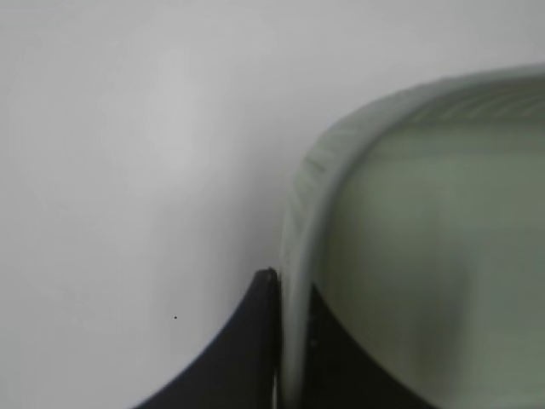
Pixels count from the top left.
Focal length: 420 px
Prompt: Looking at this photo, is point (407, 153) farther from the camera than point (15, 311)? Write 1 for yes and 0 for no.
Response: 0

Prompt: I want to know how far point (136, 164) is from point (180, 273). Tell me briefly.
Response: Approximately 6.9 cm.

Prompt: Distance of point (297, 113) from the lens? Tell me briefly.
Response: It's about 24.6 cm away.

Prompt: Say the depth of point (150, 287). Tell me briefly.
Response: That's 24.7 cm.

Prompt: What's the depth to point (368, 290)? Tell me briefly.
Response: About 18.1 cm from the camera.

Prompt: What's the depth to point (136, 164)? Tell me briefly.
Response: Roughly 23.9 cm.

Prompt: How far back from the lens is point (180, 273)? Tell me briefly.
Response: That's 24.8 cm.

